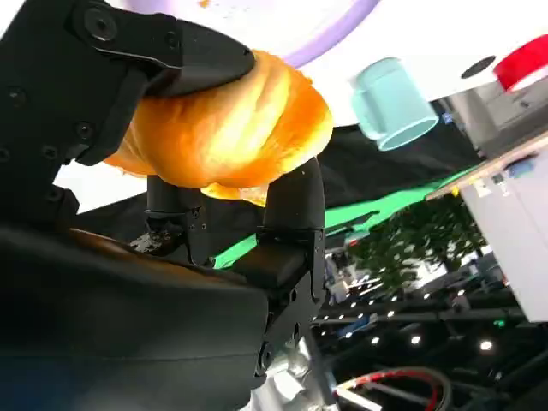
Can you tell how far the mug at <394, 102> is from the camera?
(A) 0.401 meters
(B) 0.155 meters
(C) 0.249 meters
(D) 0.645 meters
(A) 0.401 meters
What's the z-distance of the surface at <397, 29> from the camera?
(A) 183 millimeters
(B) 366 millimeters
(B) 366 millimeters
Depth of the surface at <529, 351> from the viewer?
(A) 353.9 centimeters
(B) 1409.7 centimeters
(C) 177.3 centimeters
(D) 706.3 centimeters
(A) 353.9 centimeters
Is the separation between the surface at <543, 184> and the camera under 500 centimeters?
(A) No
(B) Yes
(B) Yes
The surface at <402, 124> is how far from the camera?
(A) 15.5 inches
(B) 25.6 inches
(A) 15.5 inches
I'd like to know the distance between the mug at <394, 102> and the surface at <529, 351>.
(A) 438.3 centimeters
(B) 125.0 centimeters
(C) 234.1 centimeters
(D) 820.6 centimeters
(A) 438.3 centimeters
